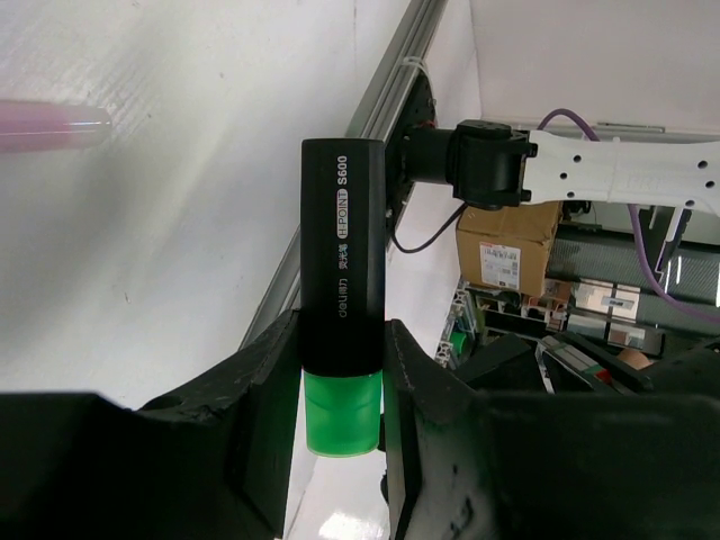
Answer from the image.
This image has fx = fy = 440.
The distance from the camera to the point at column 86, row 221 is 21.4 cm.
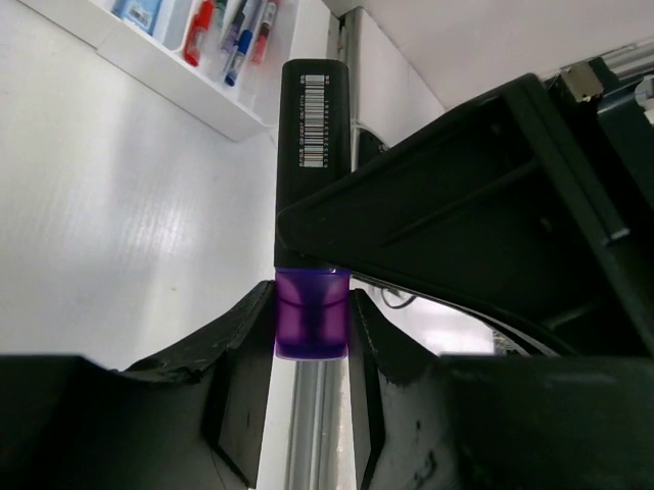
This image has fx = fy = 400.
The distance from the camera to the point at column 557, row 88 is 10.2 cm.
